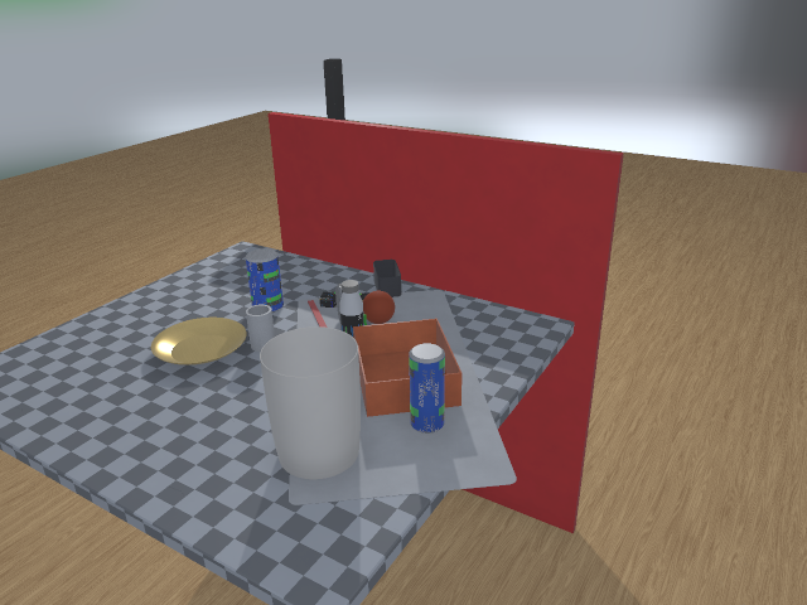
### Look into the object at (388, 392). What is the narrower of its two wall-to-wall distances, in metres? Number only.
0.150

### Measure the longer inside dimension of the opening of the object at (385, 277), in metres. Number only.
0.094

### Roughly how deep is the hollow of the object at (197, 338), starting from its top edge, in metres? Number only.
0.020

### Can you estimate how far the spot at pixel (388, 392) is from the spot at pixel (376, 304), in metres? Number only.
0.287

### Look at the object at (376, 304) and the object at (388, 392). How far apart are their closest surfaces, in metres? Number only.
0.090

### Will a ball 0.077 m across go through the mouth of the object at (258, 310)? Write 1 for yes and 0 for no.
0

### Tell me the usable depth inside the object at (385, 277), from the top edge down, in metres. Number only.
0.046

